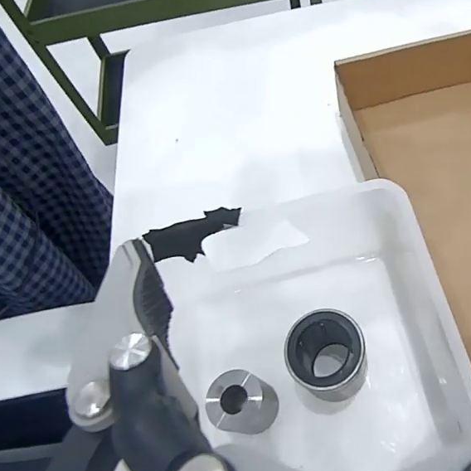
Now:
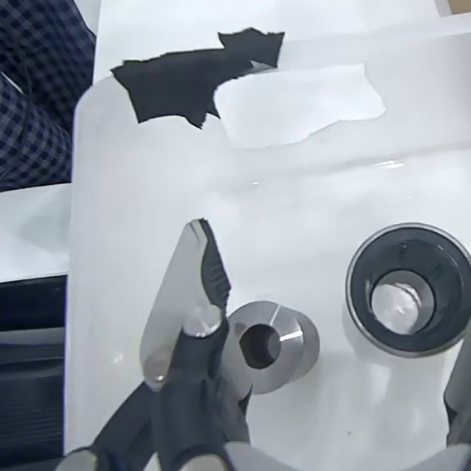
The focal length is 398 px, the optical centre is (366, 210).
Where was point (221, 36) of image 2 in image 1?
[205, 212]
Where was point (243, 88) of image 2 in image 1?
[219, 237]
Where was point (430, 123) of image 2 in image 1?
[341, 242]
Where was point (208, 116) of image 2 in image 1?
[198, 255]
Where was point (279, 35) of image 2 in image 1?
[238, 209]
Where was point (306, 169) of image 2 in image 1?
[264, 280]
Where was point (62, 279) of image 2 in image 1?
[64, 391]
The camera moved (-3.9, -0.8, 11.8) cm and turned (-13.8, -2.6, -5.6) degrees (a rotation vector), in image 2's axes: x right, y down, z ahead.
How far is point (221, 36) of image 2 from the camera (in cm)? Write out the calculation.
Match in image 1: (205, 212)
Lens distortion: small
Without the rotation = (205, 212) rotated by (13.8, 2.6, 5.6) degrees = (226, 100)
Shift in y = 100 − 36 = 64 px
Pixels from centre = 100 − 210 = -110 px
Depth = (focal length × move down − pixels from centre × move ahead) / shift = (398 × (-0.8) − (-110) × 11.8) / 64 = (-318.4 − (-1298)) / 64 = 979.6 / 64 = 15.3 cm
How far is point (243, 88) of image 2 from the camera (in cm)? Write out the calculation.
Match in image 1: (219, 237)
Lens distortion: small
Without the rotation = (219, 237) rotated by (13.8, 2.6, 5.6) degrees = (240, 127)
Shift in y = 127 − 88 = 39 px
Pixels from centre = 127 − 210 = -83 px
Depth = (focal length × move down − pixels from centre × move ahead) / shift = (398 × (-0.8) − (-83) × 11.8) / 39 = (-318.4 − (-979.4)) / 39 = 661 / 39 = 16.9 cm
